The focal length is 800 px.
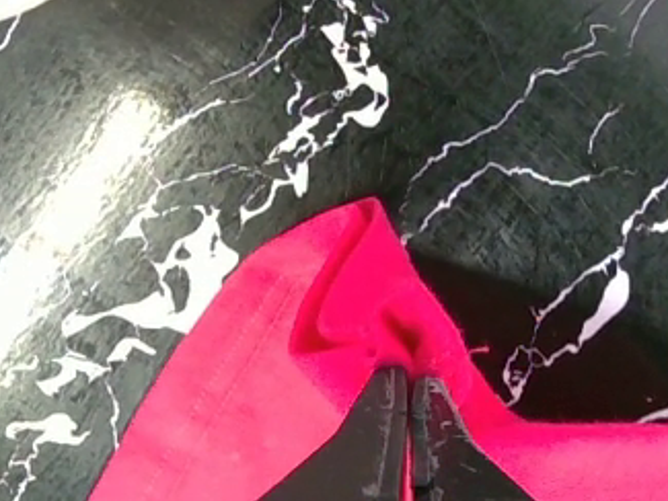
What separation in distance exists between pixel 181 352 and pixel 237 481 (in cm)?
4.4

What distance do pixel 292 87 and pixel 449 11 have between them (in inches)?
2.00

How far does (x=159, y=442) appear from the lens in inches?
9.90

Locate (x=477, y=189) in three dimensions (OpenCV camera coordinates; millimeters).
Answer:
(44, -19, 244)

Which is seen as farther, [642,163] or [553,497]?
[642,163]

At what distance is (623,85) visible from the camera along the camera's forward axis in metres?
0.240

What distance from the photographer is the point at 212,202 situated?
0.799 ft

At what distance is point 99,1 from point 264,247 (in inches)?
3.23

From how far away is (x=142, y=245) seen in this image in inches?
9.65

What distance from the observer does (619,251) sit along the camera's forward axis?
0.248m

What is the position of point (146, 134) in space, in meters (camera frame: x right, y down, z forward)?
(-0.053, -0.033, 0.240)

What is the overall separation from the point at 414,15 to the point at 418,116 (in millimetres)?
29

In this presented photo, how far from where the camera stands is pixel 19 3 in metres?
0.133

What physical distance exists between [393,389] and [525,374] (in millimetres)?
134

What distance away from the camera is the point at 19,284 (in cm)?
24.6

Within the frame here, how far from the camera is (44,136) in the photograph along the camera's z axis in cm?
24.0

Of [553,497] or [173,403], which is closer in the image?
[553,497]

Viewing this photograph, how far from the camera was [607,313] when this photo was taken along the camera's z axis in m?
0.251

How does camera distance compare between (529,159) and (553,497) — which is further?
(529,159)

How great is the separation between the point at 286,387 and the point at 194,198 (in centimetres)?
6.3

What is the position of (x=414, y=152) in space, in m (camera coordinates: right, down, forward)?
(0.025, -0.029, 0.242)
